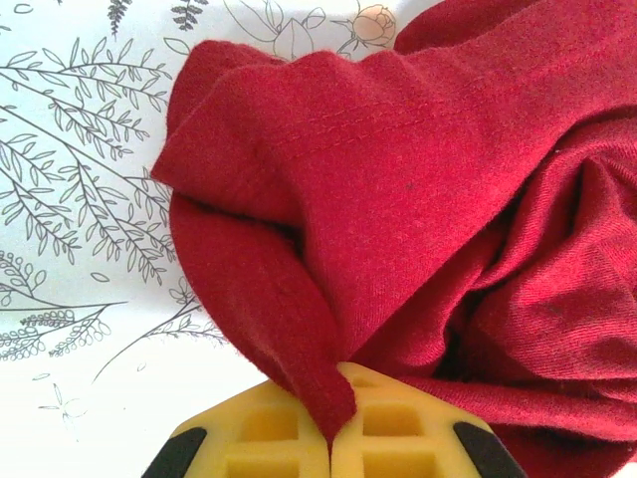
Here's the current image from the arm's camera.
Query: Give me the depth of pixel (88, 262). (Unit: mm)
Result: 128 millimetres
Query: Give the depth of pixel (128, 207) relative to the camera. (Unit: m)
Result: 0.131 metres
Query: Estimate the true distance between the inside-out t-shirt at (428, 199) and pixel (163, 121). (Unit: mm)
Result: 96 millimetres
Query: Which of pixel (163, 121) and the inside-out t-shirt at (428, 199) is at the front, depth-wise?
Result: The inside-out t-shirt at (428, 199)
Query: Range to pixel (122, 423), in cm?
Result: 13.2 centimetres
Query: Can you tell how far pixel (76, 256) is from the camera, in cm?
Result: 12.7 centimetres
